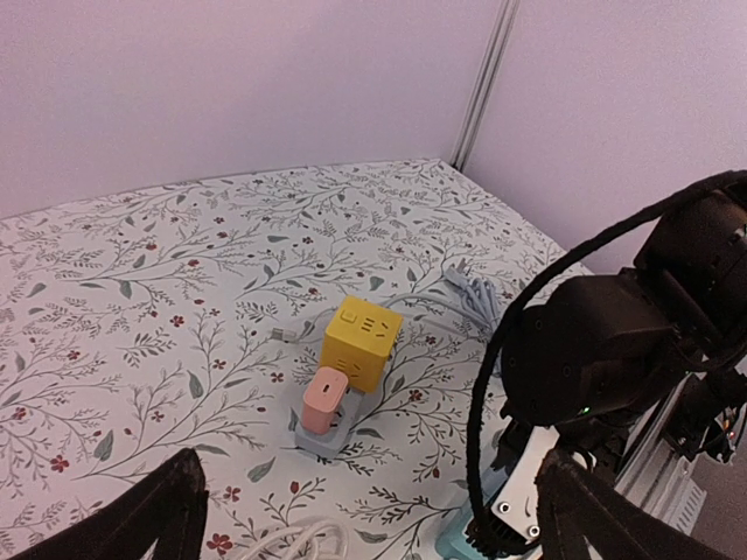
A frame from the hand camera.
Depth-wise, along the approach, the yellow cube lies in front of the fingers by 23.4 cm.
The fingertips would come level with the pink plug after a forward move of 17.6 cm.
The left/right gap between the gripper fingers and the yellow cube measures 0.8 cm left.
